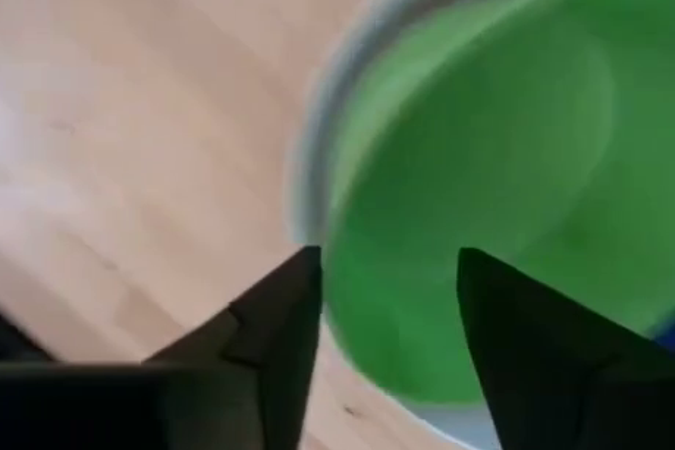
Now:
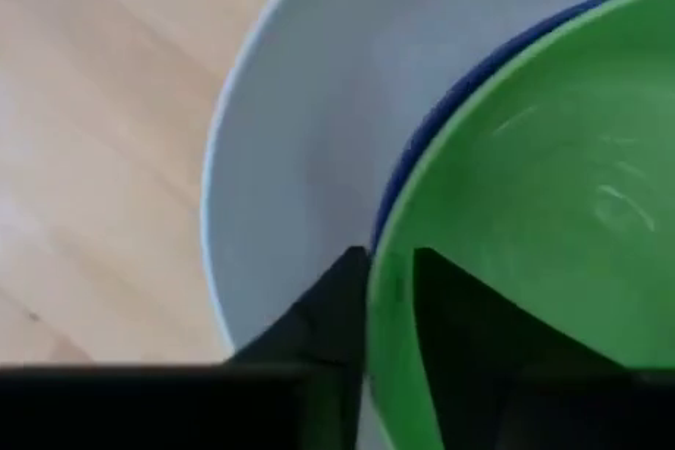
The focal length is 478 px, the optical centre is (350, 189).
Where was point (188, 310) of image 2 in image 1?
[239, 262]
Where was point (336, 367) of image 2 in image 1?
on the gripper
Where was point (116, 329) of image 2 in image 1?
[179, 278]
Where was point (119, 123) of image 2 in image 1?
[192, 108]
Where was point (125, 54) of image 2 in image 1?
[200, 53]
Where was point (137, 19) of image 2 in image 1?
[211, 25]
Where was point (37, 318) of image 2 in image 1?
[114, 268]
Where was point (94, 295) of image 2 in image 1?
[163, 249]
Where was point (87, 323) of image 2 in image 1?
[155, 273]
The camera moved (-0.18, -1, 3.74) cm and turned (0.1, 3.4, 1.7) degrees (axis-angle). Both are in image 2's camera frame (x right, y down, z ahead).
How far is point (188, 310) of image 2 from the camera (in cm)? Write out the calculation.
Same point in image 1: (239, 262)
Lens distortion: small
Corrected for the turn = (239, 262) rotated by (-0.1, -3.4, -1.7) degrees = (211, 268)
Disparity in y = 268 − 310 = -42 px
Pixels from centre = 268 − 189 = 79 px
Depth = (focal length × move down − pixels from centre × move ahead) ÷ disparity = (478 × (-1) − 79 × 3.74) ÷ (-42) = (-478 − 295.46) ÷ (-42) = -773.46 ÷ (-42) = 18.4 cm
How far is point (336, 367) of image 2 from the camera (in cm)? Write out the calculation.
Same point in image 1: it moves with the camera, so can't triangulate
Estimated depth ≈ 5.7 cm
